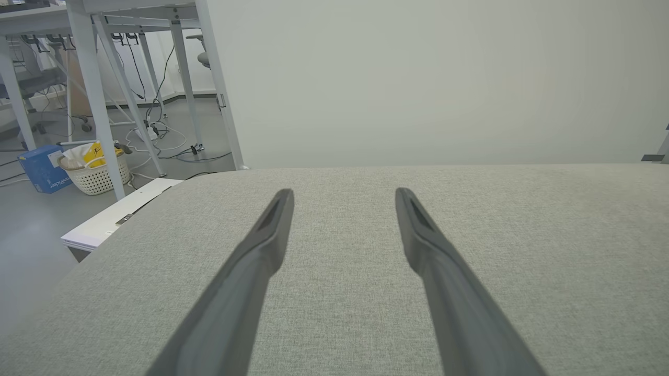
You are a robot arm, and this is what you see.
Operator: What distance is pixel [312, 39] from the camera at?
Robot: 59.5 cm
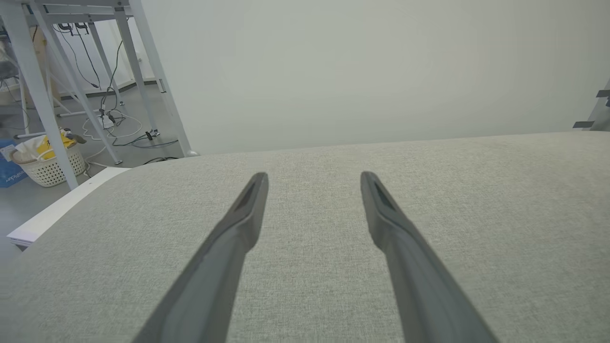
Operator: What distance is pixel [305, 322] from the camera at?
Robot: 17.8 cm
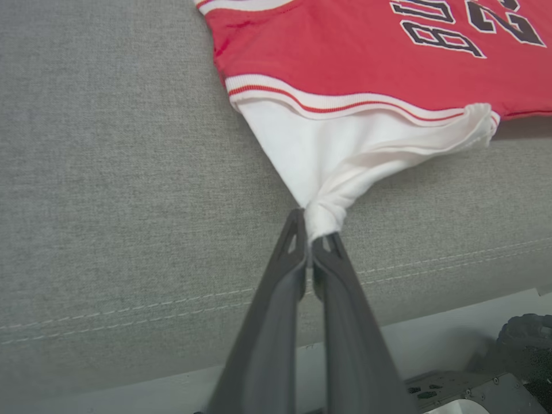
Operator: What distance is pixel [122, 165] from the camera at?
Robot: 15.1 cm
